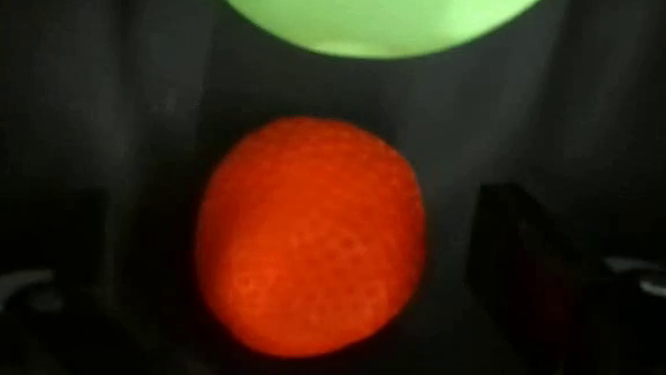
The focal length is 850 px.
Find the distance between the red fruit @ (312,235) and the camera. About 14.3 cm from the camera.
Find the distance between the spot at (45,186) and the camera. About 15.0 cm from the camera.
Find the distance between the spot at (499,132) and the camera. About 18.5 cm from the camera.
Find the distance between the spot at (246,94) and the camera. About 17.0 cm from the camera.
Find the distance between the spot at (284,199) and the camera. About 14.4 cm from the camera.
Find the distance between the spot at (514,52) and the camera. About 17.9 cm from the camera.
